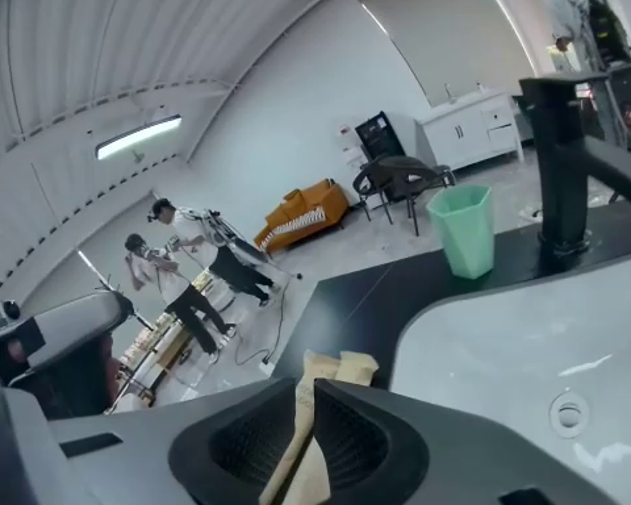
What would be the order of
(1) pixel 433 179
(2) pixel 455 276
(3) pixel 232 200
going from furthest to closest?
(3) pixel 232 200 > (1) pixel 433 179 > (2) pixel 455 276

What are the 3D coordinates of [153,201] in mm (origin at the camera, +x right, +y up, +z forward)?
(-2995, 1031, 3078)

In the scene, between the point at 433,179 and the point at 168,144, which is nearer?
the point at 433,179

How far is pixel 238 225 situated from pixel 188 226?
255.9 centimetres

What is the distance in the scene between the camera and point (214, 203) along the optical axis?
390.8cm

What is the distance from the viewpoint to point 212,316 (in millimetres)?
2065

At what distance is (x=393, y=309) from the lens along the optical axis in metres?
0.255

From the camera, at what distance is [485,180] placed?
5.499 feet

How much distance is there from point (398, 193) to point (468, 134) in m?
1.048

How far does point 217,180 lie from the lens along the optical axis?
3721 mm

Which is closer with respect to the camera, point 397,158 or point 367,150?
point 397,158

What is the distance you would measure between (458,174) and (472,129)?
1.944ft

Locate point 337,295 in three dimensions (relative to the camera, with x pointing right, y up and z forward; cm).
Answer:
(3.9, -7.6, 34.6)

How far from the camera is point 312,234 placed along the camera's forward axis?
3.415 m

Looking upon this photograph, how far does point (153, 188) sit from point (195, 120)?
1.439m

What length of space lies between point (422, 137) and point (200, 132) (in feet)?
11.664

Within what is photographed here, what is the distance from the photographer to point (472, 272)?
7.91 inches

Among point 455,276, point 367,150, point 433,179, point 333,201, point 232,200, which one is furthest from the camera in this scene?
point 232,200

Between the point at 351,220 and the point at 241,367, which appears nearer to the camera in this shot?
the point at 241,367

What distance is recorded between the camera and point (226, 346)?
79.73 inches

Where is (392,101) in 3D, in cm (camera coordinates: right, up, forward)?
(95.0, 189.7, 214.6)

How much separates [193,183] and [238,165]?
1123mm

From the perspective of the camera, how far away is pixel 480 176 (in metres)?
1.783
